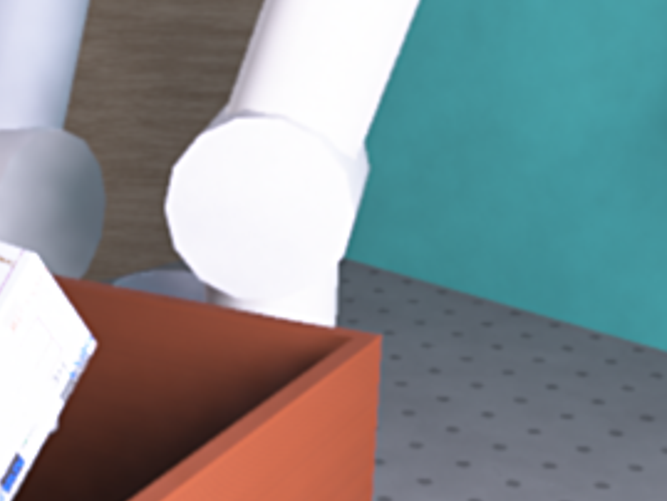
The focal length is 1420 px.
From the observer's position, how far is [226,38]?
2811 millimetres

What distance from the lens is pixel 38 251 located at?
0.854 metres

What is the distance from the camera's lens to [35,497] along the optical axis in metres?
0.625

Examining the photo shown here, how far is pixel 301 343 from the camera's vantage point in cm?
54.7
